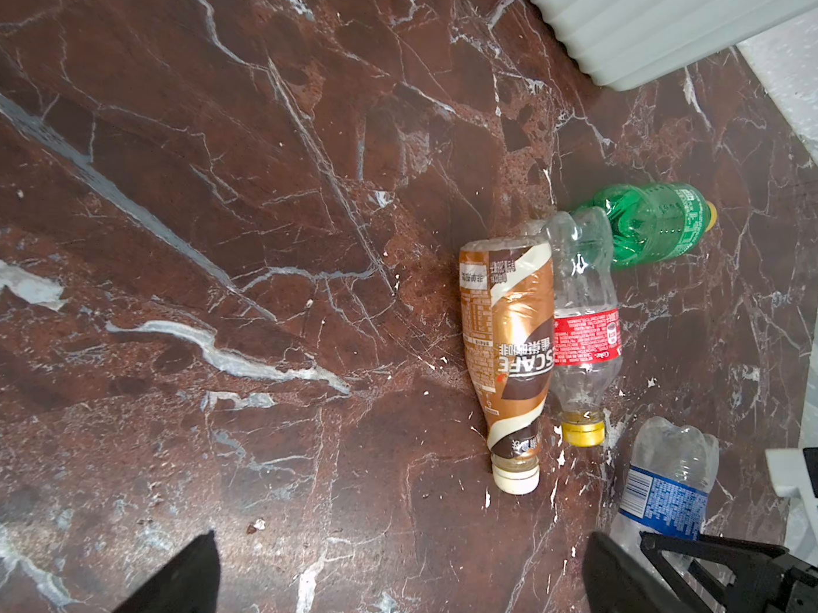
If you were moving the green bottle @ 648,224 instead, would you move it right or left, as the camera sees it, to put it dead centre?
Left
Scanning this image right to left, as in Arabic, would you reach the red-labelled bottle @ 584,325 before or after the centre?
Before
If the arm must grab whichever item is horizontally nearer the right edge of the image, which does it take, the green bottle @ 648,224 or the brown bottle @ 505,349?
The green bottle
